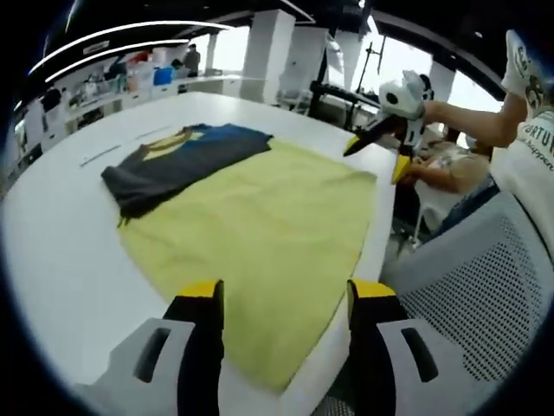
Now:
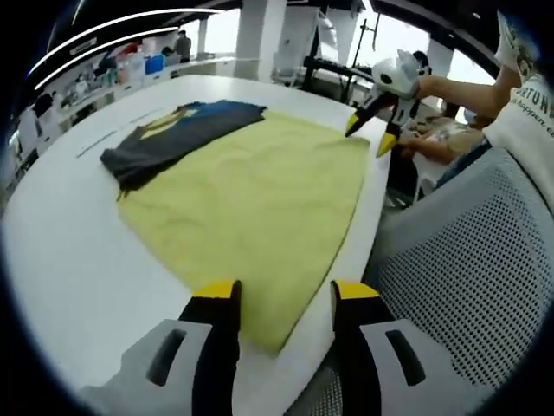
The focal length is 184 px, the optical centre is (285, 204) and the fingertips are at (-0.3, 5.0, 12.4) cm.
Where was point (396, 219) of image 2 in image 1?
[402, 262]
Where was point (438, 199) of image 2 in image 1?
[444, 244]
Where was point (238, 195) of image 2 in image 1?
[244, 235]
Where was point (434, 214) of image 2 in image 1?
[439, 259]
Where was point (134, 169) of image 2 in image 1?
[136, 195]
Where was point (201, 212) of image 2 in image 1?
[205, 247]
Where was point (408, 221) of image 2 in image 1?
[413, 265]
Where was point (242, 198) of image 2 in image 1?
[249, 238]
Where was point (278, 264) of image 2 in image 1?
[284, 309]
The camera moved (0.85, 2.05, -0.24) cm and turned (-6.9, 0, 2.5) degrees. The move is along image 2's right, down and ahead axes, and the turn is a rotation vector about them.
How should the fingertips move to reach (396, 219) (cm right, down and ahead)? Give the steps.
Same point in image 1: (402, 262)
Lens distortion: too large to triangulate
Depth: about 18.8 cm
Right of the camera: about 13.2 cm
Down from the camera: about 1.8 cm
From the fingertips = (right, down, depth) - fingertips = (13.2, 1.8, 18.8) - (-0.3, 5.0, 12.4) = (13.5, -3.2, 6.4) cm
If I closed now, would that point be between the fingertips? no
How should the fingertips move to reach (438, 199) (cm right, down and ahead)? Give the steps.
Same point in image 1: (444, 244)
Lens distortion: too large to triangulate
Depth: about 13.9 cm
Right of the camera: about 15.6 cm
Down from the camera: about -0.5 cm
From the fingertips = (right, down, depth) - fingertips = (15.6, -0.5, 13.9) - (-0.3, 5.0, 12.4) = (15.9, -5.5, 1.5) cm
If I closed now, would that point be between the fingertips? no
